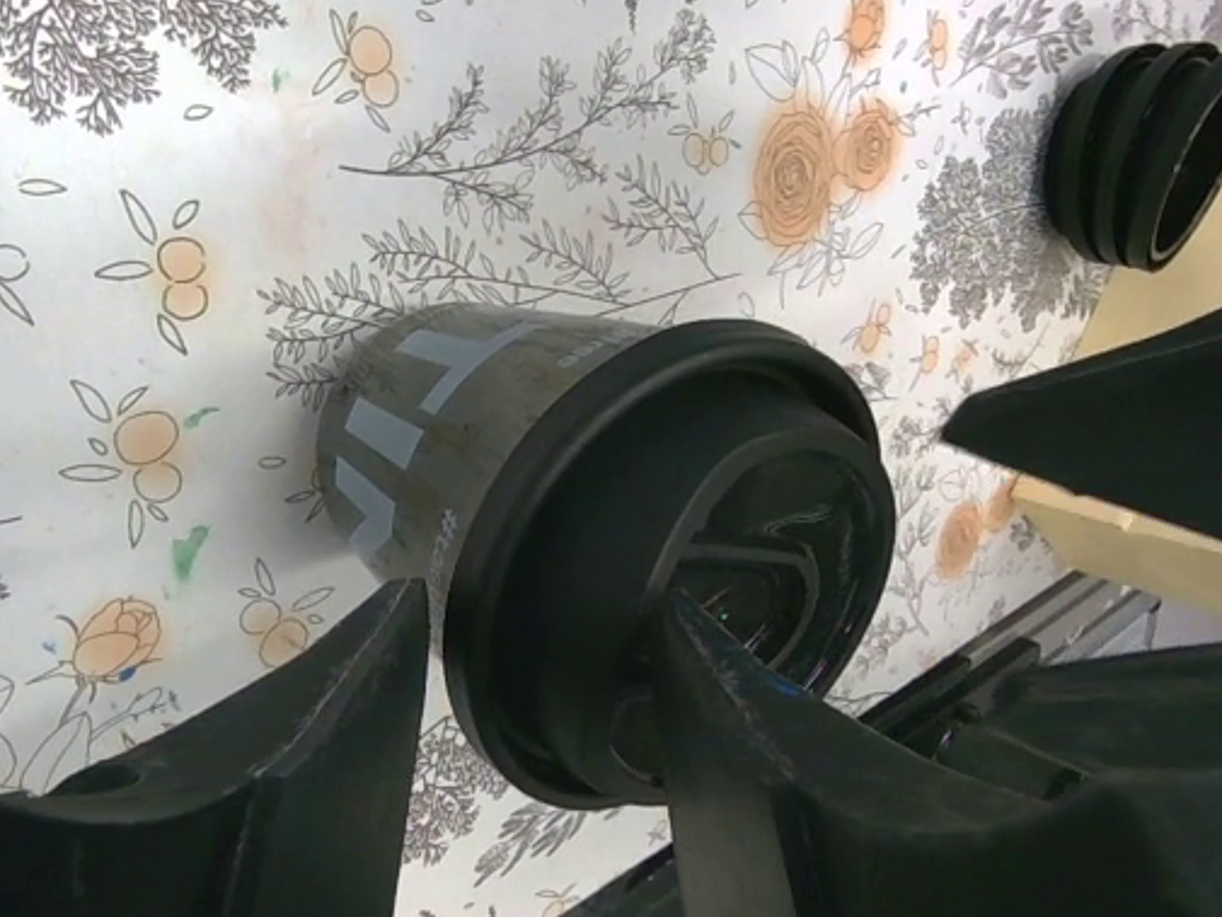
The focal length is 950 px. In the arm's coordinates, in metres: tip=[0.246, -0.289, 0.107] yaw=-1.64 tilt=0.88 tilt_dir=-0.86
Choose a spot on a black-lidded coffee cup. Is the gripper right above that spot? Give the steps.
Black-lidded coffee cup: pixel (565, 470)
Going straight down, the gripper lands at: (533, 607)
Offset right in the image ~ 0.000 m
Offset up in the image ~ 0.023 m
Image right, in the arm's axes = (cos(yaw), sin(yaw)) = (cos(-1.64), sin(-1.64)) = (-0.069, -0.998)
Image up, in the arm's axes = (-sin(yaw), cos(yaw)) = (0.998, -0.069)
Move = offset right * image right + offset up * image up = 0.000 * (-0.069, -0.998) + 0.023 * (0.998, -0.069) = (0.023, -0.002) m
New position = tip + move = (0.246, -0.289) + (0.023, -0.002) = (0.269, -0.291) m
Distance to move = sqrt(0.023**2 + (-0.002)**2) = 0.023 m
Lined up (within 0.02 m)? 0.023 >= 0.02, so no
